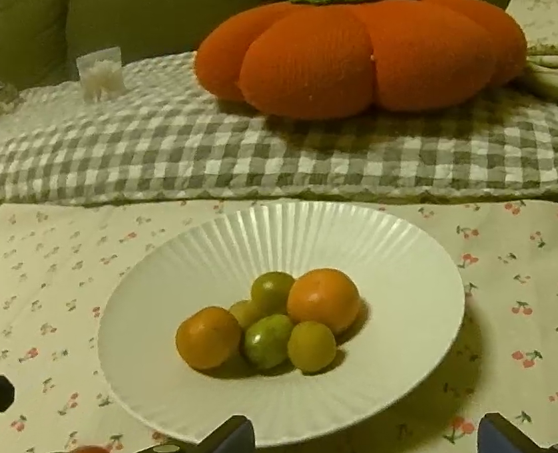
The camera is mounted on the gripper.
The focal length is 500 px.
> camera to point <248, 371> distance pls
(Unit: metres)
0.272
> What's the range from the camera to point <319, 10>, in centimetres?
46.3
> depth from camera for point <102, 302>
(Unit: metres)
0.374
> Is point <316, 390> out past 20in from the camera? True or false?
False.
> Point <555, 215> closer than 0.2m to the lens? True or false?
False.
